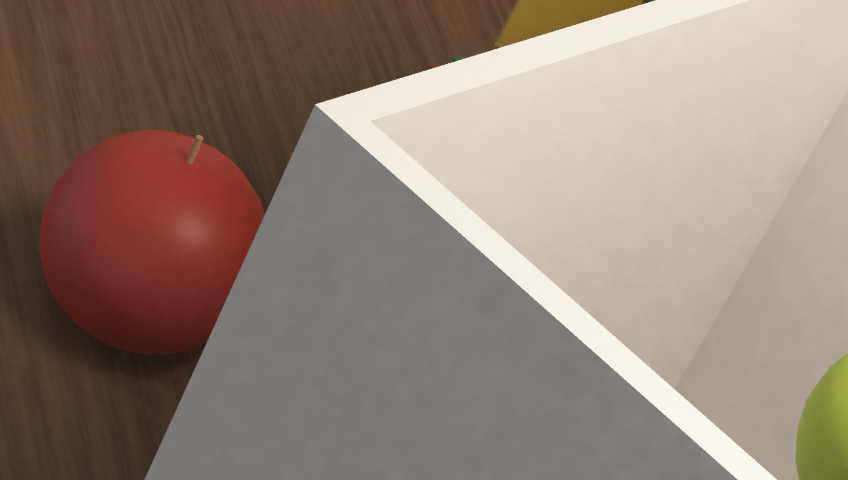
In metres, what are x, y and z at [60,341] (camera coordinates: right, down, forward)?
(-0.120, 0.033, 0.968)

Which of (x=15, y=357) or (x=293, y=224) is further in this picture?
(x=15, y=357)

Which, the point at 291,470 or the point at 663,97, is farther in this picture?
the point at 663,97

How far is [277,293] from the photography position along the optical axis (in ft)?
2.417

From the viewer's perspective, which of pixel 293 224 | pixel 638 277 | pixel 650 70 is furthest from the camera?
pixel 638 277

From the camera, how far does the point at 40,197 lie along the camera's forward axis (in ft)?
3.363

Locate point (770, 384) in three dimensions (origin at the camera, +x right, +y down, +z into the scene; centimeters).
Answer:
(11.8, 4.9, 100.6)

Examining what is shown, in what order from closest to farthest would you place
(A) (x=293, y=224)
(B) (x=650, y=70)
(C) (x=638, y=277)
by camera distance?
(A) (x=293, y=224) < (B) (x=650, y=70) < (C) (x=638, y=277)

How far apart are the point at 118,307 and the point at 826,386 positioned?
0.231 metres

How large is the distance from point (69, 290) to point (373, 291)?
25.3 centimetres

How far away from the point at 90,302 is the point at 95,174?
0.135 feet

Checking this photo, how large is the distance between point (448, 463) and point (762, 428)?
1.046 feet

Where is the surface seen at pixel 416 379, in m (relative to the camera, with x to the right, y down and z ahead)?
(-0.002, 0.034, 0.714)

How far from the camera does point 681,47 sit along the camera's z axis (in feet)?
2.729

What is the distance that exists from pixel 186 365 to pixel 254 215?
0.061m

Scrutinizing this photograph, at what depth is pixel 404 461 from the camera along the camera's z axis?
723mm

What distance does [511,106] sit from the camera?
773 millimetres

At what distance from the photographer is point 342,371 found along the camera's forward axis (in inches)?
28.70

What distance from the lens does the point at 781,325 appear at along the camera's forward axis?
998 millimetres

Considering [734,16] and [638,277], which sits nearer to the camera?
[734,16]

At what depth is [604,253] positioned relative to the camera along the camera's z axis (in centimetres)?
89.4

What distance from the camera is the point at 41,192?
1027 mm

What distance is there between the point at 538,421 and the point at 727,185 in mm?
259
